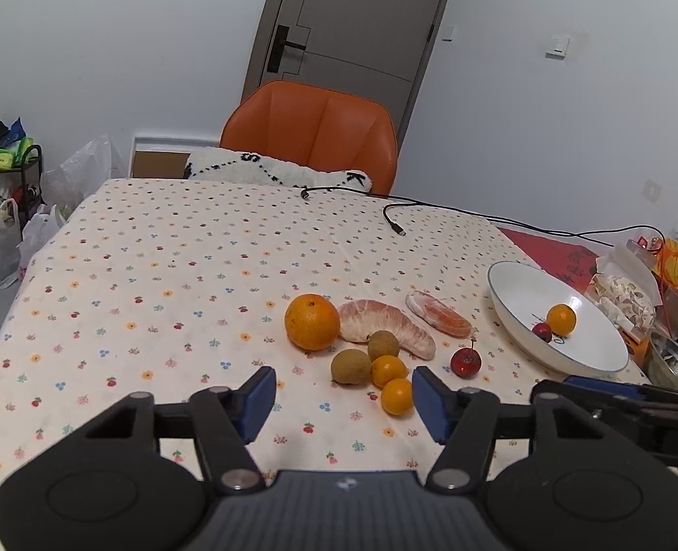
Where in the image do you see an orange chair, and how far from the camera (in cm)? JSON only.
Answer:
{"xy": [311, 130], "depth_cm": 94.4}

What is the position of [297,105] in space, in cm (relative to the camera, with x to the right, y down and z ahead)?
(-11.6, -47.1, 91.5)

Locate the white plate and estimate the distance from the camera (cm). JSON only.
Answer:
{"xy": [587, 352], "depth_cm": 35.1}

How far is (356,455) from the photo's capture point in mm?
198

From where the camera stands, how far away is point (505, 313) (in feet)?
1.066

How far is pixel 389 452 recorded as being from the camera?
8.03 inches

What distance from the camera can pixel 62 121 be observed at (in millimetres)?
1199

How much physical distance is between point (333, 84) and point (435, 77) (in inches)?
20.26

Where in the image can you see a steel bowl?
(674, 367)

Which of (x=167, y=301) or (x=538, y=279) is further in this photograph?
(x=538, y=279)

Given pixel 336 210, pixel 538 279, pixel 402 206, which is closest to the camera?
pixel 538 279

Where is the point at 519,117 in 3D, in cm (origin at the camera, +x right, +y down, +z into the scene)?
(66.5, -59.3, 112.6)

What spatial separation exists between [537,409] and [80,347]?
0.868ft

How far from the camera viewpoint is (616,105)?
754 millimetres

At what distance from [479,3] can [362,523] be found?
1.889 m

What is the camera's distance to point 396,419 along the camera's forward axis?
0.749 ft

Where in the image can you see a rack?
(24, 188)

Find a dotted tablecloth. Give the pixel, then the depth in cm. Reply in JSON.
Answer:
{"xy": [180, 275], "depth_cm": 30.2}

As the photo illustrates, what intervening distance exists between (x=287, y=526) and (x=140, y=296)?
0.267 metres

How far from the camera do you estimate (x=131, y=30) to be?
1114mm

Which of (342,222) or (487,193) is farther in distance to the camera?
(487,193)

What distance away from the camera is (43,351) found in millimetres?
185

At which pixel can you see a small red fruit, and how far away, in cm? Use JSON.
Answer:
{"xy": [466, 362], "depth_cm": 27.5}
